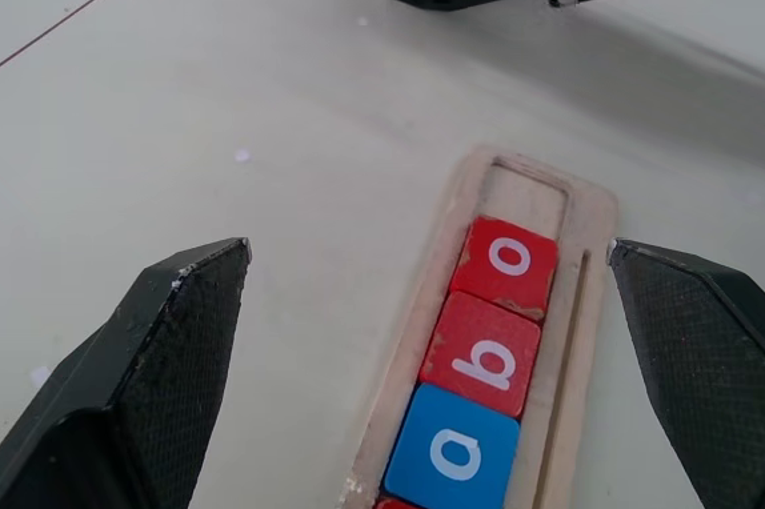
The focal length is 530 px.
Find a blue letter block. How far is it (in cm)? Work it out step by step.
Position in the image: (455, 451)
Opposite edges: (400, 436), (507, 478)
Size in pixels = √((507 - 400)² + (478 - 436)²) = 115 px
True size ≈ 3.0 cm
Distance = focal length · true size / size in pixels = 530 · 3.0 / 115 = 13.8 cm
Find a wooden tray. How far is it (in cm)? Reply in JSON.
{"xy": [508, 187], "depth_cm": 20.0}
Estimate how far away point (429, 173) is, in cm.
20.0
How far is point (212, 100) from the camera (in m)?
0.20
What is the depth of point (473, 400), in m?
0.15
